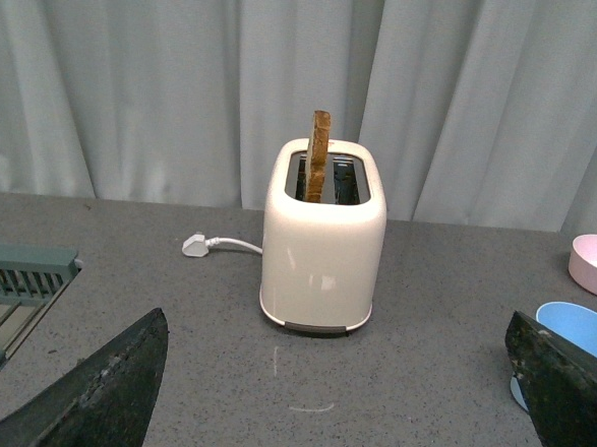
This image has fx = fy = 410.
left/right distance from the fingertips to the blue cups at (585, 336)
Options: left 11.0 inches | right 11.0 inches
right 11.0 inches
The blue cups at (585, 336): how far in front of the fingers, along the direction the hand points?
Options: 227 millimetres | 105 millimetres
227 millimetres
